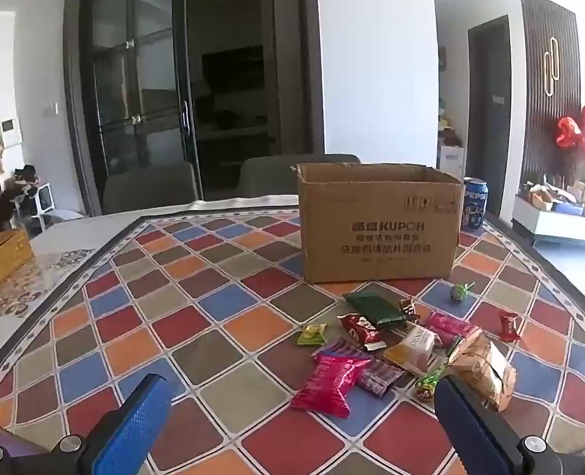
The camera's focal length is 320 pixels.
Which lies at the greater depth: the spot at (62,349) or the spot at (371,117)? -> the spot at (371,117)
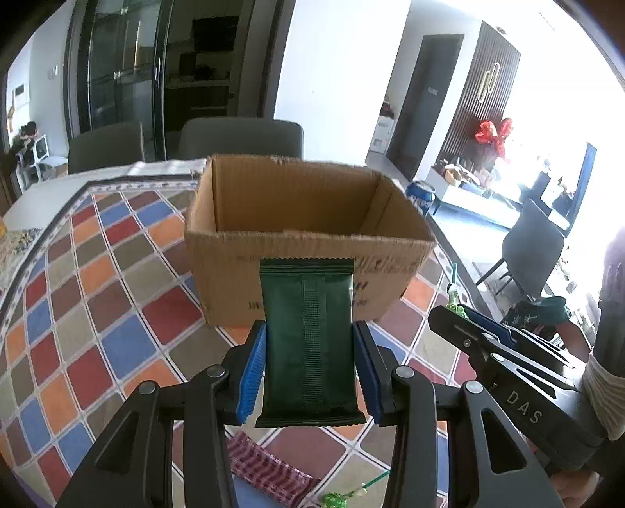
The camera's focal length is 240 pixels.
Which lies at the greater depth: the spot at (238,196) or the spot at (328,144)? -> the spot at (328,144)
